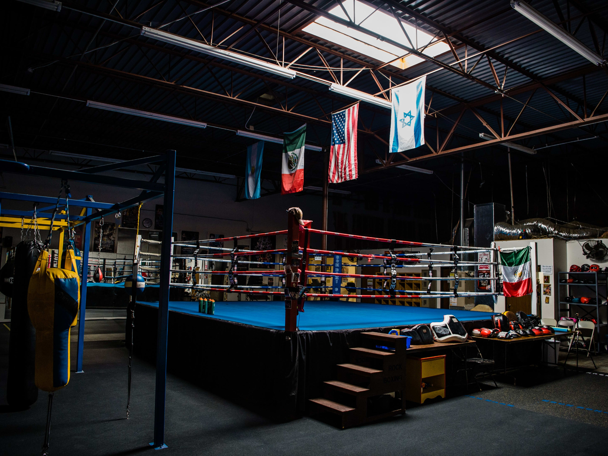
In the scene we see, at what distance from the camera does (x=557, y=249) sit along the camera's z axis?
9390 mm

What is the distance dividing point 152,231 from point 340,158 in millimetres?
8249

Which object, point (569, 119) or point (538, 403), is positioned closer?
point (538, 403)

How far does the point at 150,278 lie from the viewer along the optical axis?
923 centimetres

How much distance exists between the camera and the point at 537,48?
7150 millimetres

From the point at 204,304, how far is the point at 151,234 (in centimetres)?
940

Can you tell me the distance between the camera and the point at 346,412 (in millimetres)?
3483

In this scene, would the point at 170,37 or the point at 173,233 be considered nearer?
the point at 170,37

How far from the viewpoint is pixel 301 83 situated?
8.97 m

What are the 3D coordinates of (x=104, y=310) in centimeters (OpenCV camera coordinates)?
(-578, 238, 1229)

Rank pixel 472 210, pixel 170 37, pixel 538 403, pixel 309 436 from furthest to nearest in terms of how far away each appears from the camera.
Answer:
1. pixel 472 210
2. pixel 170 37
3. pixel 538 403
4. pixel 309 436

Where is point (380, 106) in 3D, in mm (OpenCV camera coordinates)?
(1546, -2430, 8374)

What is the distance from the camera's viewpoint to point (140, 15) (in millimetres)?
6208

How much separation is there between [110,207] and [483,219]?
707 centimetres

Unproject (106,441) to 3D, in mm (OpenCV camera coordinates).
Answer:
(-1459, 1581, 3133)

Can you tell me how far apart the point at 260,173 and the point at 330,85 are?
346cm

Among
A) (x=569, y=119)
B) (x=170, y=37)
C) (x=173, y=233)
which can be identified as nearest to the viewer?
(x=170, y=37)

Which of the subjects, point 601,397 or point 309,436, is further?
point 601,397

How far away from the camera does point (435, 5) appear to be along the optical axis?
243 inches

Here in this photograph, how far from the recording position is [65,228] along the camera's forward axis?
5.45 metres

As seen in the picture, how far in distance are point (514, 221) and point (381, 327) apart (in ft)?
27.5

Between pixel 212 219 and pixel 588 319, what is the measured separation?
38.2ft

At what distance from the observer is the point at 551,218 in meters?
10.9
